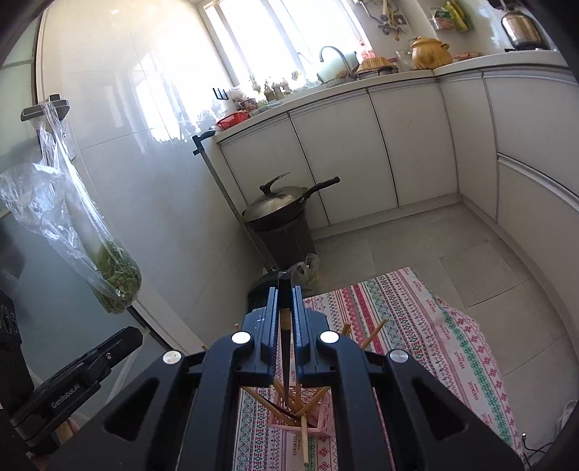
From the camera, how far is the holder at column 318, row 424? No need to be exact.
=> ~213 millimetres.
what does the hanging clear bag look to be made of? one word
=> plastic
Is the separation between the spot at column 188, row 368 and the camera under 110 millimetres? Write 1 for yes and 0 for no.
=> 1
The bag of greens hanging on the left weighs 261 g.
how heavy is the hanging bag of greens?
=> The hanging bag of greens weighs 261 g.
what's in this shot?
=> A tilted view of a kitchen with pale cabinets and a sink under a window, a lidded pan, a hanging bag of greens, and a pink holder of utensils on a cloth in front of the dark gripper.
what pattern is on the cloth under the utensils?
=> multicoloured stripes with small motifs
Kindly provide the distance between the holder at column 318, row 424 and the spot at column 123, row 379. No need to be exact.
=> ~362 millimetres.
